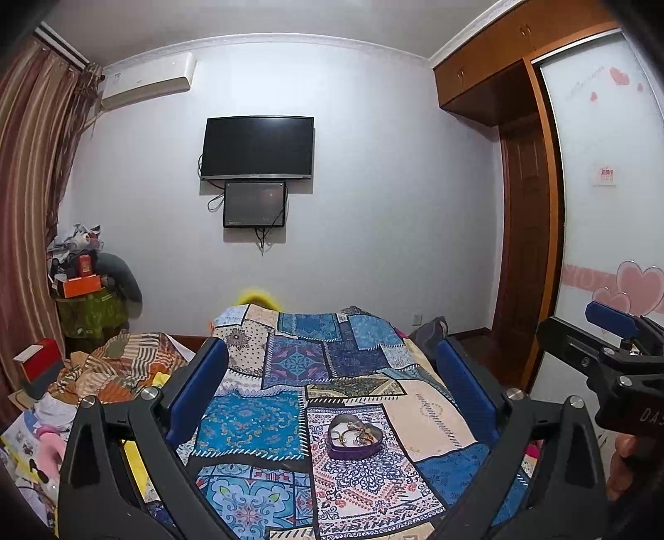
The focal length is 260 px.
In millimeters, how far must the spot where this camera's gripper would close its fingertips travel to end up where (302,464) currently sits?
362

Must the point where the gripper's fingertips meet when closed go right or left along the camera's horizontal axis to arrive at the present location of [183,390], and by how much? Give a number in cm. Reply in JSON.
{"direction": "left", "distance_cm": 5.7}

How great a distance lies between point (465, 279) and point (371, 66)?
195.5cm

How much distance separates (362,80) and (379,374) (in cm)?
195.5

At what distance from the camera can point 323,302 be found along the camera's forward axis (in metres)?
1.762

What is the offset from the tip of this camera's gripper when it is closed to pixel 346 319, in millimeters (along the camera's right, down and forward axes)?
(58, 185, 932)

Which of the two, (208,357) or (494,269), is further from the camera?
(494,269)

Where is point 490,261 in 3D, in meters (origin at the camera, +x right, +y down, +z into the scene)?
(1.450, -0.052, 2.030)

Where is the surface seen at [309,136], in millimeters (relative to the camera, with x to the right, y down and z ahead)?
(-150, -850, 1502)

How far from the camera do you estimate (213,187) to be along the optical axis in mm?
1499

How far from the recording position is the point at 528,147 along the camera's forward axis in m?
1.471

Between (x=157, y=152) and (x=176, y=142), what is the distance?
15.7 cm

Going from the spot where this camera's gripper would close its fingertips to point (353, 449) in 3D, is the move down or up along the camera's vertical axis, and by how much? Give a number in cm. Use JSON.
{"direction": "down", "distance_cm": 27.0}

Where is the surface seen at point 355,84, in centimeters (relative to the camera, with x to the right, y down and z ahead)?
(17.0, -138.7, 156.8)

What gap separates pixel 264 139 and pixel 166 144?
0.749 metres

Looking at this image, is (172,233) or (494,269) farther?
(494,269)

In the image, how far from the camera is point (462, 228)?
75.24 inches

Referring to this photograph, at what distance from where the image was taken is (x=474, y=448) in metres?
0.326

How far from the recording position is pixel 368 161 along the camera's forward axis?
167.8 cm

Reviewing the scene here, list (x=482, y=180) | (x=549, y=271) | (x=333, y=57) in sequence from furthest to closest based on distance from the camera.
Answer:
(x=482, y=180) > (x=333, y=57) > (x=549, y=271)

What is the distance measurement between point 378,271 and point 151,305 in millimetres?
1691

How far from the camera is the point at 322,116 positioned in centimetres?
156.8

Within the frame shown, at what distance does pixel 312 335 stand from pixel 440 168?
5.326ft

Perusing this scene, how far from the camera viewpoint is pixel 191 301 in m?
1.565

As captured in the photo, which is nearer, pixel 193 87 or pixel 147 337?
pixel 147 337

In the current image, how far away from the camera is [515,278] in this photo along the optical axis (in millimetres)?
1763

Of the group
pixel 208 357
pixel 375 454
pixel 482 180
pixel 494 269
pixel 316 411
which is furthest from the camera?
pixel 494 269
